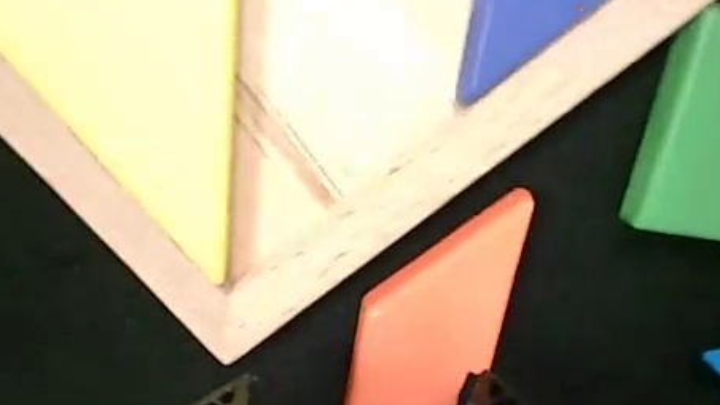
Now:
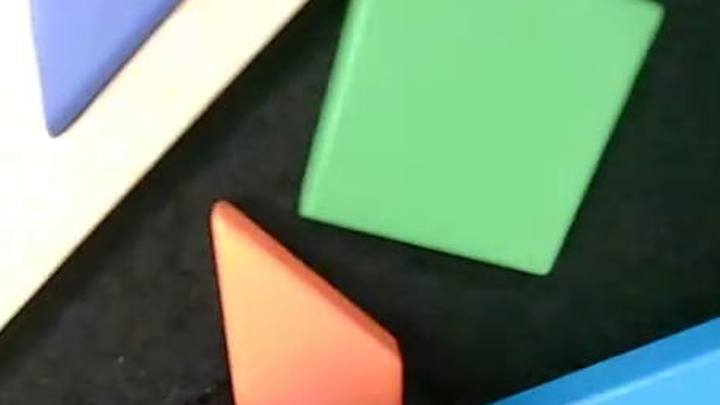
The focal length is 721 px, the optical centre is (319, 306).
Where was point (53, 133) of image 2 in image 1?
[448, 108]
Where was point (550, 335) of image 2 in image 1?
out of view
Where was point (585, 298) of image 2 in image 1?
out of view
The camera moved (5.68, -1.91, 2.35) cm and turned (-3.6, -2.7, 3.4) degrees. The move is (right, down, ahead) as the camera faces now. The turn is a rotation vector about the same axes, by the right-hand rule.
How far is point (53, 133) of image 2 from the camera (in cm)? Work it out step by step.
Same point in image 1: (448, 108)
Lens distortion: small
With the camera's turn undone = (448, 108) rotated by (3.6, 2.7, -3.4) degrees = (473, 48)
Shift in x = 473 − 53 = 420 px
Pixels from centre = 473 − 319 = 154 px
Depth = (focal length × move right − pixels from centre × move ahead) ÷ shift = (721 × 5.68 − 154 × 2.35) ÷ 420 = (4095.28 − 361.9) ÷ 420 = 3733.38 ÷ 420 = 8.9 cm
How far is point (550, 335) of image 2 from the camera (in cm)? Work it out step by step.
Same point in image 1: out of view, so can't triangulate
Estimated depth ≈ 11.0 cm
